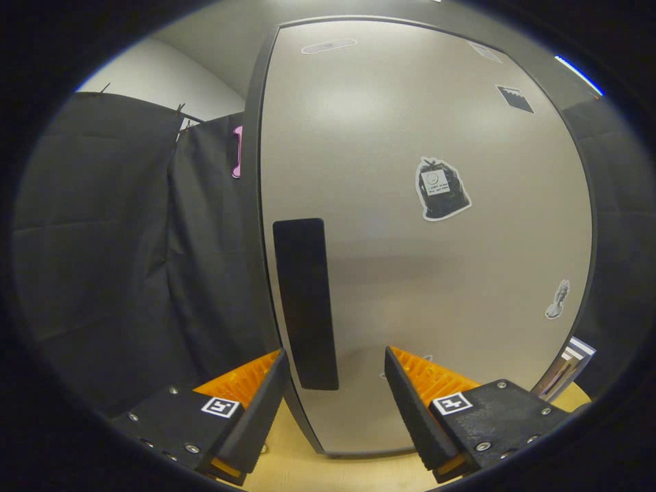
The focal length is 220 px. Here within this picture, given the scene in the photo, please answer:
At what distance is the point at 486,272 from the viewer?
0.145 metres

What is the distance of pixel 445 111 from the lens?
0.135 metres

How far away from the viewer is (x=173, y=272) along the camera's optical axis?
886 millimetres

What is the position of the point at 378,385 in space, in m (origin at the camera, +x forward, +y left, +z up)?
(0.165, -0.045, -0.147)

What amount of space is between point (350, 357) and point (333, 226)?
0.403 feet

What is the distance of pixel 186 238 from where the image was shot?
3.047 feet

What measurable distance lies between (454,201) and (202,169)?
3.807 feet

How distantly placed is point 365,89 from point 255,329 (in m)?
1.029

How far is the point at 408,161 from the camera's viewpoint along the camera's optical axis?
144 mm

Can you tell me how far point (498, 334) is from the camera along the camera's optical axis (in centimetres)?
14.9

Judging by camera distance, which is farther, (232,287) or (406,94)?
(232,287)

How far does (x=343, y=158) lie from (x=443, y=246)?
102mm

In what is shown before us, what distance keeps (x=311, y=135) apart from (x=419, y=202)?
0.321ft

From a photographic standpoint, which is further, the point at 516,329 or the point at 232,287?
the point at 232,287

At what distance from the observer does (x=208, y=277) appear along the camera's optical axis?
0.920 m

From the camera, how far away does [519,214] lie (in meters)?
0.136

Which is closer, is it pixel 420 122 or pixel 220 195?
pixel 420 122

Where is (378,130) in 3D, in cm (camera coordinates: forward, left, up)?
(14.4, -3.6, 10.0)

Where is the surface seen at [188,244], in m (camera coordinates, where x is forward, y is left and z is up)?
(0.927, 0.666, 0.013)

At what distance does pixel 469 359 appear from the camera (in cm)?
15.4

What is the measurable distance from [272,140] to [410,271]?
0.154 meters
